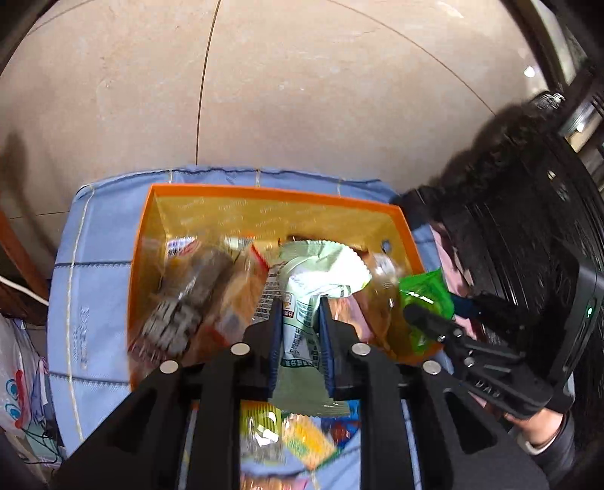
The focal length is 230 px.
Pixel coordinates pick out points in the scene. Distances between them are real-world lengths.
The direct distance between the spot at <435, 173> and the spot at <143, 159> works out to 591 mm.
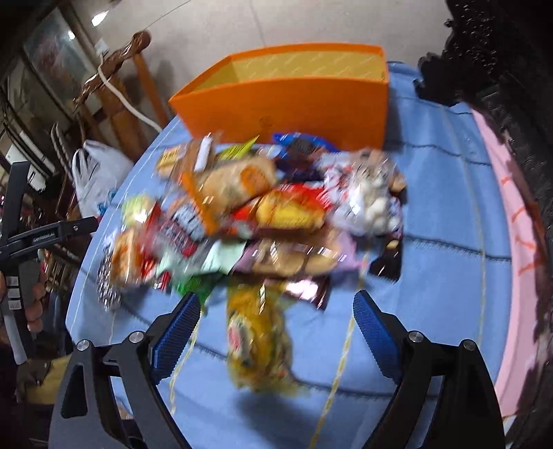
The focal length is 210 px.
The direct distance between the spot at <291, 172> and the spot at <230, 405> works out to 267 mm.
